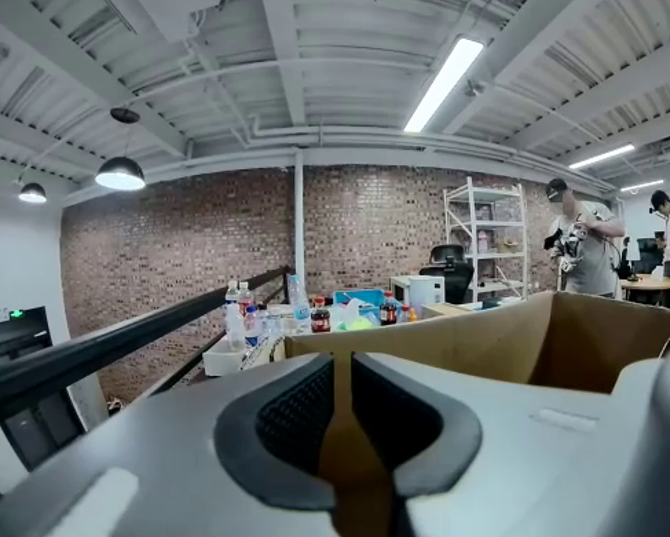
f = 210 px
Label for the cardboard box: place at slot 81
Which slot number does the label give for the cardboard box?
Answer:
Slot 81
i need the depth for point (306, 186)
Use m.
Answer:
about 2.68m
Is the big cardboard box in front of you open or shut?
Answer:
The cardboard box is open at the top.
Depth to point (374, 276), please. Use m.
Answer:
about 2.83m
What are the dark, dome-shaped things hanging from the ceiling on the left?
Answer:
Pendant lamps
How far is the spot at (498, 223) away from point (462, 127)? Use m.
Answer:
about 1.57m
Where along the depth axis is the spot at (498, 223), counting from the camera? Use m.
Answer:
about 2.24m
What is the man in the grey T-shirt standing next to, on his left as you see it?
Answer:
He is standing next to a white metal shelving unit.
